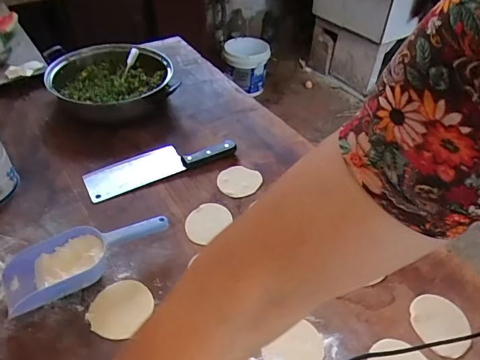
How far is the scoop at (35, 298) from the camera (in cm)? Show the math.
Edges: (5, 289), (167, 219)
True size ≈ 25.1 cm
Size in pixels = √((167 - 5)² + (289 - 219)²) = 176 px
Focal length ≈ 380 px
Distance = focal length × true size / size in pixels = 380 × 25.1 / 176 = 54.2 cm
